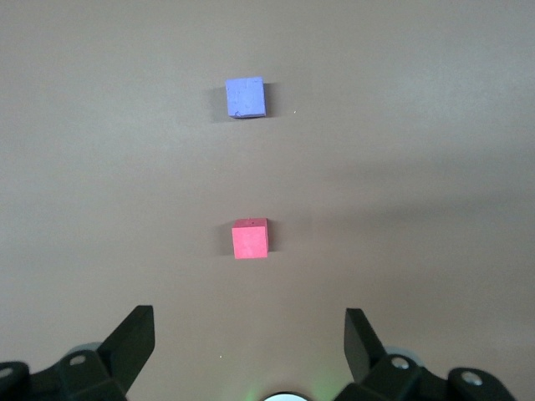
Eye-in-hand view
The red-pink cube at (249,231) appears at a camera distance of 58 centimetres.
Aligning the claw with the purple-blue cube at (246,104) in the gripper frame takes 3 centimetres to the left and 19 centimetres up.
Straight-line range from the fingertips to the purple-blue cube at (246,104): 44 centimetres.
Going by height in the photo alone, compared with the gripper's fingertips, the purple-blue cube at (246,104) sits higher.
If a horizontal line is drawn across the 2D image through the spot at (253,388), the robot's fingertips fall above it.
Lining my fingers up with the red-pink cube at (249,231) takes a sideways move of 3 centimetres to the left.
